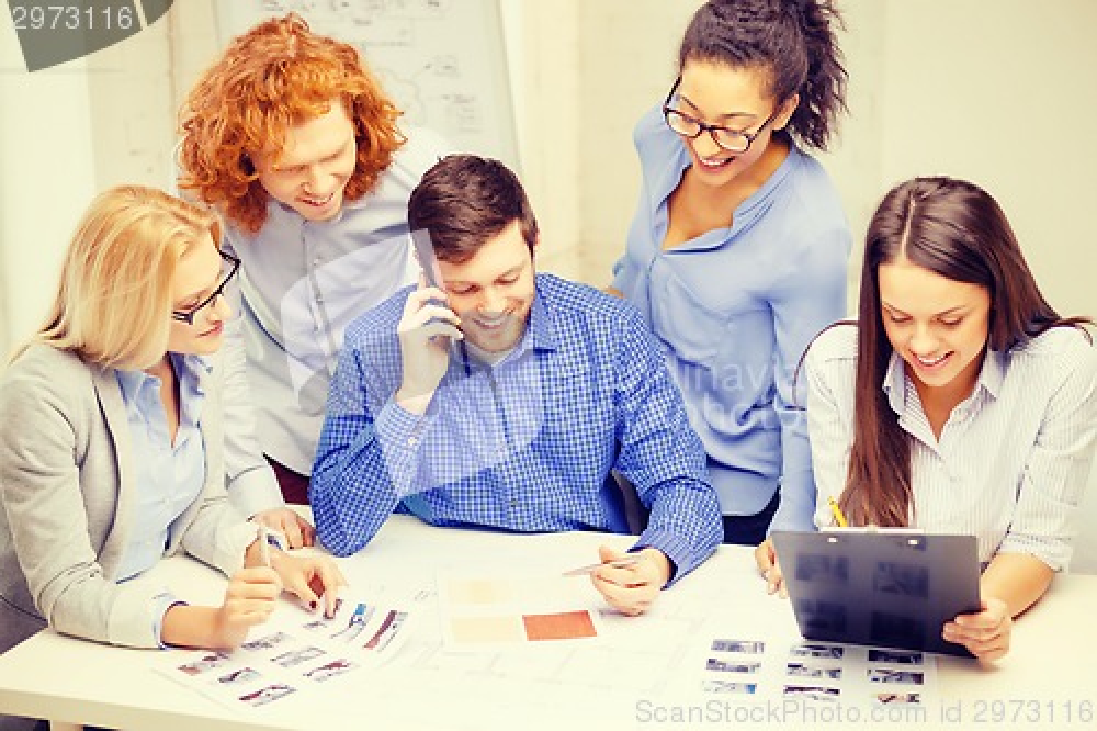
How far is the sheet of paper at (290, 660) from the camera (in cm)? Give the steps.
Edges: (191, 687), (406, 610)
Real size ≈ 27.2 cm
Size in the image = √((406 − 191)² + (687 − 610)²) = 228 px
Focal length ≈ 1400 px
Depth = focal length × real size ÷ size in the image = 1400 × 27.2 ÷ 228 = 167.0 cm
